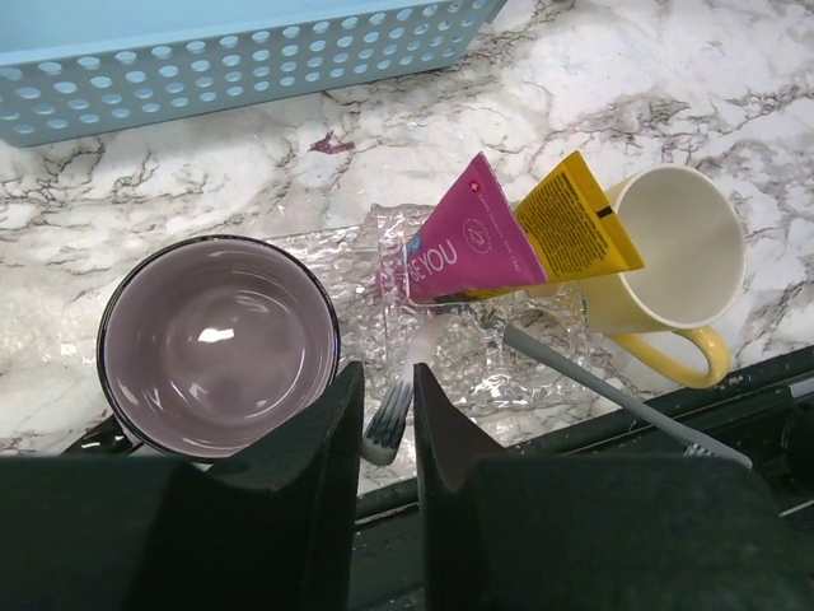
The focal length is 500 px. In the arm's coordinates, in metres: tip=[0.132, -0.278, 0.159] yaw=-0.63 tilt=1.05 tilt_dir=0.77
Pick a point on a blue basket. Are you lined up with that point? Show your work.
Blue basket: pixel (89, 66)
Spot straight below the gripper: (327, 381)
Error right in the picture ≈ -0.112 m
Error up in the picture ≈ 0.131 m
Picture right, in the arm's axes = (cos(yaw), sin(yaw)) = (cos(-0.63), sin(-0.63)) = (0.808, -0.589)
Picture up, in the arm's axes = (-sin(yaw), cos(yaw)) = (0.589, 0.808)
Move = error right · picture right + error up · picture up = -0.112 · (0.808, -0.589) + 0.131 · (0.589, 0.808) = (-0.013, 0.172) m
New position = tip + move = (0.132, -0.278) + (-0.013, 0.172) = (0.119, -0.106) m
Distance to move = √((-0.013)² + 0.172²) = 0.172 m
Lined up (within 0.02 m)? 0.172 ≥ 0.02, so no
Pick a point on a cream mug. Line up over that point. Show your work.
Cream mug: pixel (679, 219)
Spot straight below the gripper: (327, 381)
Error right in the picture ≈ 0.177 m
Error up in the picture ≈ 0.085 m
Picture right, in the arm's axes = (cos(yaw), sin(yaw)) = (cos(-0.63), sin(-0.63)) = (0.808, -0.589)
Picture up, in the arm's axes = (-sin(yaw), cos(yaw)) = (0.589, 0.808)
Move = error right · picture right + error up · picture up = 0.177 · (0.808, -0.589) + 0.085 · (0.589, 0.808) = (0.193, -0.036) m
New position = tip + move = (0.132, -0.278) + (0.193, -0.036) = (0.325, -0.314) m
Distance to move = √(0.193² + (-0.036)²) = 0.196 m
Lined up before the move (within 0.02 m)? 0.196 ≥ 0.02, so no
